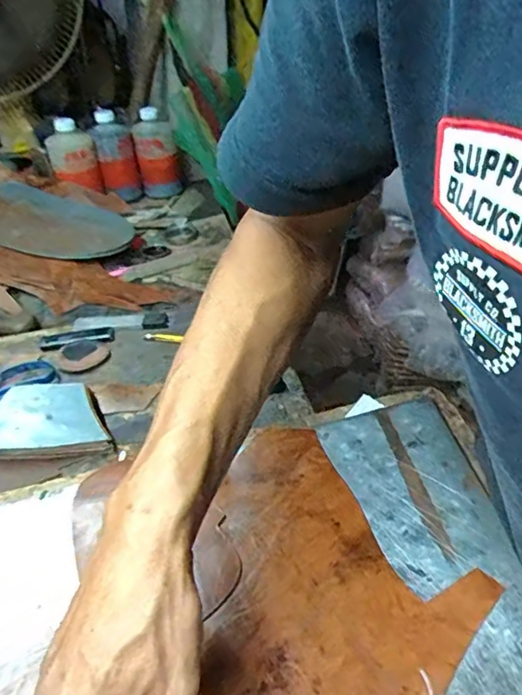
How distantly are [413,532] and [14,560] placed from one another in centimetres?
29.2

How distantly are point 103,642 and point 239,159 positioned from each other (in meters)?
0.243

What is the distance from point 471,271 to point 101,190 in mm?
877

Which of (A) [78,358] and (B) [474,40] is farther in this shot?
(A) [78,358]

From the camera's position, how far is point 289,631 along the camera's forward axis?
1.139ft

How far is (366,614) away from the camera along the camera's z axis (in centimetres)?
34.9

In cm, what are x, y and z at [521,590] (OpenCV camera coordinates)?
(16.9, 15.7, 34.5)

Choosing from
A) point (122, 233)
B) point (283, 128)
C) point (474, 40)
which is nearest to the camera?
point (474, 40)

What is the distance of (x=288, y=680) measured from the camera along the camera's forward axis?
1.073 ft

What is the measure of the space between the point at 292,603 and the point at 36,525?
210 millimetres

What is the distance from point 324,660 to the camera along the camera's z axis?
0.332 m

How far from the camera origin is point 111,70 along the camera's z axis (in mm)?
1499

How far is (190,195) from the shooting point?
104.2cm

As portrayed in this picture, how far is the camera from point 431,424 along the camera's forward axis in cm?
45.4

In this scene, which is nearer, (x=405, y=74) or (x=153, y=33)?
(x=405, y=74)

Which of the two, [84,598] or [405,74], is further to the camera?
[84,598]

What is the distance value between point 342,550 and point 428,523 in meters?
0.067

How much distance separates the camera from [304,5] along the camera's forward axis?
0.226 meters

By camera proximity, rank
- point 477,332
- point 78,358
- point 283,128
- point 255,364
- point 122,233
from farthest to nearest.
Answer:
point 122,233
point 78,358
point 255,364
point 283,128
point 477,332

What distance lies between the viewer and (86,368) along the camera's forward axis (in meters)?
0.613

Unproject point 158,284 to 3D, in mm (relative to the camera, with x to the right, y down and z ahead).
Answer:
(-145, -91, 792)

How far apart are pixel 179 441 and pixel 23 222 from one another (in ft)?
2.302

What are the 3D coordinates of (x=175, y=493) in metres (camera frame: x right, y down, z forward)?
(-0.043, 0.074, 0.280)
